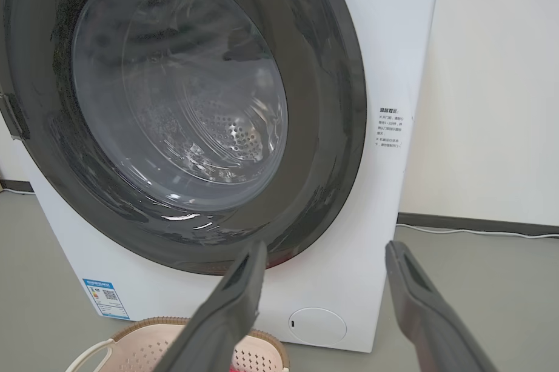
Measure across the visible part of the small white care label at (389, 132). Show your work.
True span ≈ 4.9 cm
Edges: (388, 148), (392, 107)
Span in pixels = √((392 - 388)² + (148 - 107)²) = 41 px
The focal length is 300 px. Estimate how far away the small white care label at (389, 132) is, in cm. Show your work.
Depth = focal length · true span / span in pixels = 300 · 4.9 / 41 = 35.9 cm
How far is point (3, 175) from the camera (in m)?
1.128
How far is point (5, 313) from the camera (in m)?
0.663
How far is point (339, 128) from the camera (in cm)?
32.1
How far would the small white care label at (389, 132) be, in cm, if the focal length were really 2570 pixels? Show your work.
Depth = focal length · true span / span in pixels = 2570 · 4.9 / 41 = 307.1 cm
